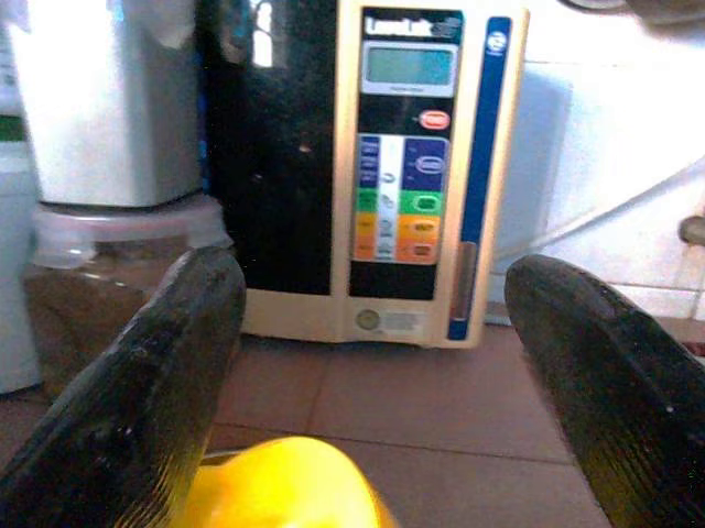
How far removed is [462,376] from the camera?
1.288 ft

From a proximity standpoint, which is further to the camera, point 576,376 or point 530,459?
point 530,459

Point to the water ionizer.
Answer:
(424,164)

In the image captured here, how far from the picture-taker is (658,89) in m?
0.463

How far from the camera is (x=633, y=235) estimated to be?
0.511 m

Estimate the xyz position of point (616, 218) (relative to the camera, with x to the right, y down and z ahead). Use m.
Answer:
(0.294, -0.051, 0.506)

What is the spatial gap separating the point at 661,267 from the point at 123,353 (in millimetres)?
599

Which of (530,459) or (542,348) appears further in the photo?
(530,459)

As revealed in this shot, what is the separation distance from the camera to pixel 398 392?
364 mm

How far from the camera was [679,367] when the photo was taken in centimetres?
6.3

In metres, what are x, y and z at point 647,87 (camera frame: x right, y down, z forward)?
(0.301, -0.183, 0.463)

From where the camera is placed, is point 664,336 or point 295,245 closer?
point 664,336

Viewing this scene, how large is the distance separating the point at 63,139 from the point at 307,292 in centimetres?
20.0

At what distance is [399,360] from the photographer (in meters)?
0.410

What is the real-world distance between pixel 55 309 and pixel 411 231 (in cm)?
25.0

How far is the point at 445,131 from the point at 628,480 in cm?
29.3

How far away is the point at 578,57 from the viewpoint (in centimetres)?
46.1

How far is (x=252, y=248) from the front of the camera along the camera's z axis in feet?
1.206
